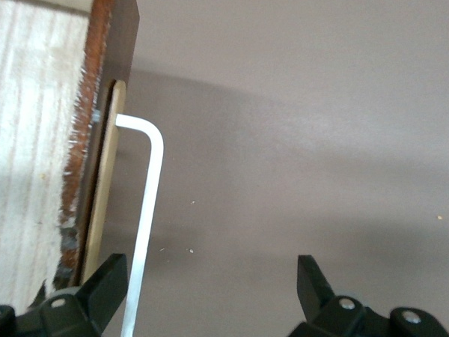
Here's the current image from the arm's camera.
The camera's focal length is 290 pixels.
| pre-approach end effector alignment for the handle at pixel column 150, row 202 | left: 3.1 cm, then up: 4.2 cm |
| viewer distance to the handle at pixel column 150, row 202 | 14.8 cm |
